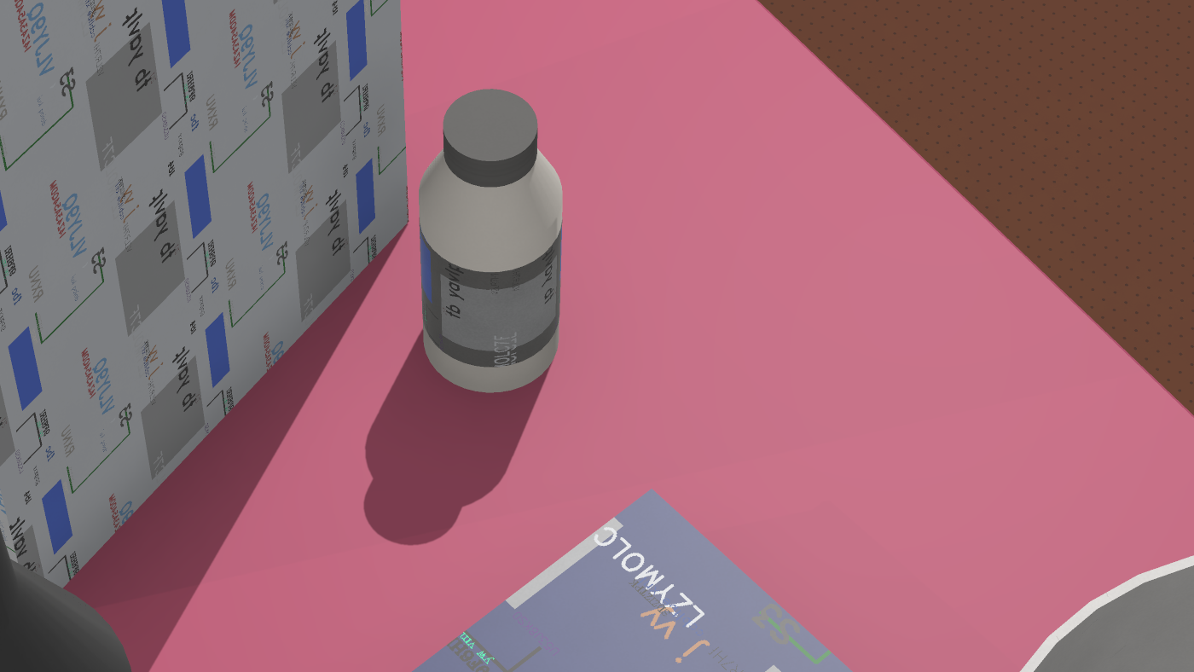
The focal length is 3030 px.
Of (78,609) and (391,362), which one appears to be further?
(391,362)

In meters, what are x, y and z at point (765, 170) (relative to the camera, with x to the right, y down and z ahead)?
(0.061, -0.060, 1.100)

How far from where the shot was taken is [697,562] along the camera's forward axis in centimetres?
96.5

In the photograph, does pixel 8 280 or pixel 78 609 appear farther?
pixel 8 280

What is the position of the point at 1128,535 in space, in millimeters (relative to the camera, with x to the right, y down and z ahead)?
(177, 67, 1011)

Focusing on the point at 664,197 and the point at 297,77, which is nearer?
the point at 297,77

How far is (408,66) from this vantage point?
44.30 inches

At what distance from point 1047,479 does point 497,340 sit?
19.1 cm

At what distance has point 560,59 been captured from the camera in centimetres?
112.9

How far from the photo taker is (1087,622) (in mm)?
860

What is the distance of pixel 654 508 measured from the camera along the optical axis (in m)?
0.977

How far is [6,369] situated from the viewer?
88.5 centimetres

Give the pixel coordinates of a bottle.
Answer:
(490,246)

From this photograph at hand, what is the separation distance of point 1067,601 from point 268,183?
294 millimetres

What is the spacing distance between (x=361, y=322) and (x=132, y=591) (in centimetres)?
13.0

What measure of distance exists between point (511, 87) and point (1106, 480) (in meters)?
0.266

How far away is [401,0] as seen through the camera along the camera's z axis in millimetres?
1145

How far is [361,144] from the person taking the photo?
1.016 metres
